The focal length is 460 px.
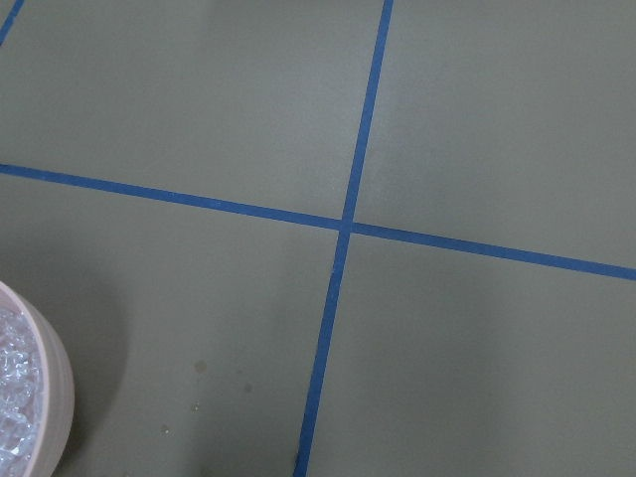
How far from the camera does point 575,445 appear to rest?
13.78 inches

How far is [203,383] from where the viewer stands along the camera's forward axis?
1.218 ft

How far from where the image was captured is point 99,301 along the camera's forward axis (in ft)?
1.29

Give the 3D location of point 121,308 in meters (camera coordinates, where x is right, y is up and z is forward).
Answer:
(-0.168, -0.061, 0.392)

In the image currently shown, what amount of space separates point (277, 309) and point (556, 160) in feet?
0.95

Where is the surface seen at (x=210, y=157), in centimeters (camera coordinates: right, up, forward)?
(-10.4, 7.6, 43.7)

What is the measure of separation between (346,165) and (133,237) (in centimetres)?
20.4

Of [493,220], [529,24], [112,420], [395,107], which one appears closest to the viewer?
[112,420]

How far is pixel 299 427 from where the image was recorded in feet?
1.18

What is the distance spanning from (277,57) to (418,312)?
0.958 feet

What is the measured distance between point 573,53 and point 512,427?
14.55 inches

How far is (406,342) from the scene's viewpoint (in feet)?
1.24

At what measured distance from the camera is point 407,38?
1.565ft

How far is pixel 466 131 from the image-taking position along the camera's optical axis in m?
0.44

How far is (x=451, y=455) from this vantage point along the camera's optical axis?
350mm

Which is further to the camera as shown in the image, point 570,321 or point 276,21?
point 276,21

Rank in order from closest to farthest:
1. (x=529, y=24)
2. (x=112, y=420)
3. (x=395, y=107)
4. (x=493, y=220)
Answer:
(x=112, y=420) → (x=493, y=220) → (x=395, y=107) → (x=529, y=24)

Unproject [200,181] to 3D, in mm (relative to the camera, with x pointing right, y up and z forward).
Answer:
(-111, 52, 429)

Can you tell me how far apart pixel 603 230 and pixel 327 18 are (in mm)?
342

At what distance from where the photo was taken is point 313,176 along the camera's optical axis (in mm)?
428

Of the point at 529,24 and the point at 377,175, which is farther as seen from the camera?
the point at 529,24

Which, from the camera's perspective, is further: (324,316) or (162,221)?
(162,221)
